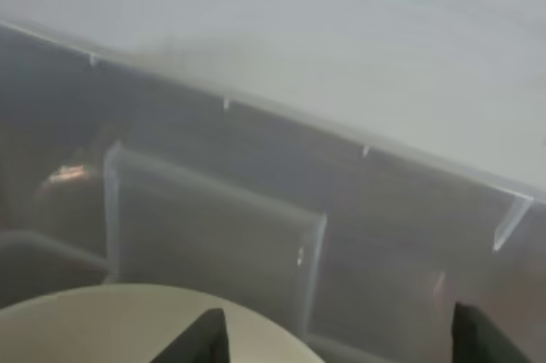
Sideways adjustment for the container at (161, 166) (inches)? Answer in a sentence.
Measured sideways from the fingers, the position of the container at (161, 166) is 2.7 inches left.
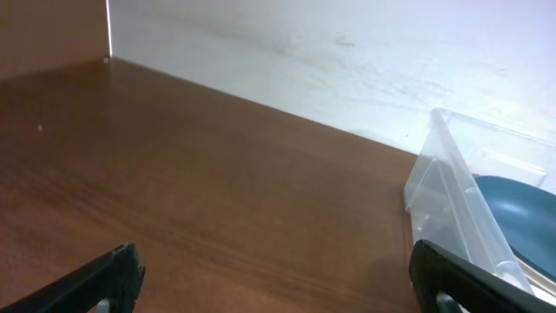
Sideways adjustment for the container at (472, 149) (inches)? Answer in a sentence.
Measured sideways from the fingers, the position of the container at (472, 149) is 11.5 inches right.
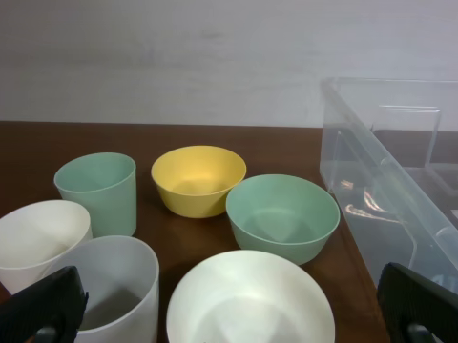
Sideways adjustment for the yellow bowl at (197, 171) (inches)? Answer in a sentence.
Measured sideways from the fingers, the position of the yellow bowl at (197, 171) is 2.2 inches left.
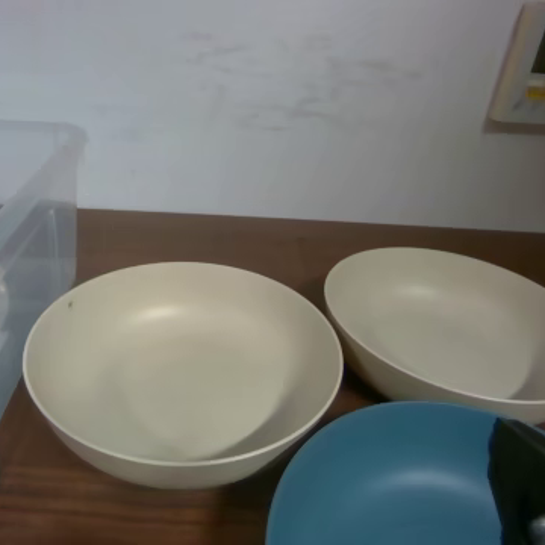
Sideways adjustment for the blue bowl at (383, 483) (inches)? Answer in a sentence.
Measured sideways from the fingers, the position of the blue bowl at (383, 483) is 3.3 inches right.
